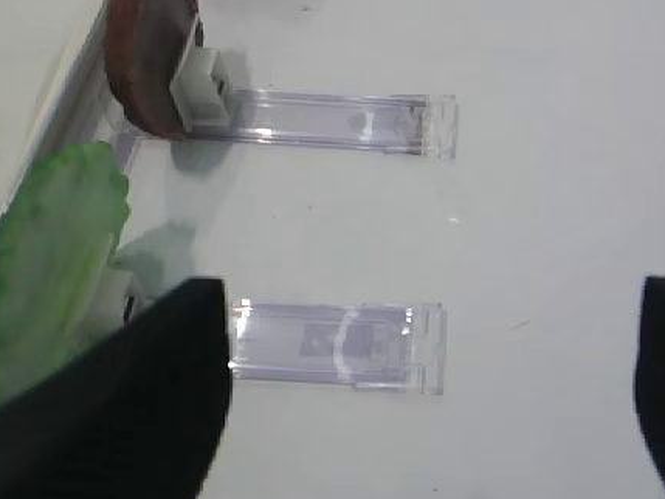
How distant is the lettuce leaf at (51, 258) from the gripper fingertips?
Around 19.2 centimetres

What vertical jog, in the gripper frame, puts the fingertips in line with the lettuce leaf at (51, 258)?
Down: 5.6 centimetres

